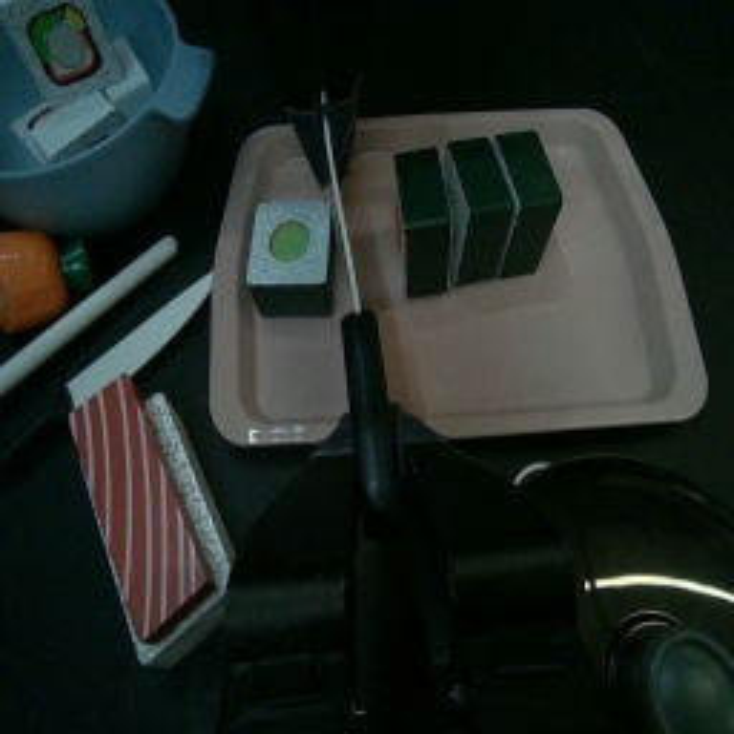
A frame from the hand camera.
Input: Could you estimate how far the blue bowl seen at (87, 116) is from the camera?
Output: 0.230 m from the camera.
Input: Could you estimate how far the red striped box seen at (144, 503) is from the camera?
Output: 0.165 m from the camera.
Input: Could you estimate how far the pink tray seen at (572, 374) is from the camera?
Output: 0.211 m from the camera.
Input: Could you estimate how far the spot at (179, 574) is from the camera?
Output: 0.154 m from the camera.
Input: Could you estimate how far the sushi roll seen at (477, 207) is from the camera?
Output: 0.196 m from the camera.
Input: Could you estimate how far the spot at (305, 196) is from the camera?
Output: 0.260 m from the camera.
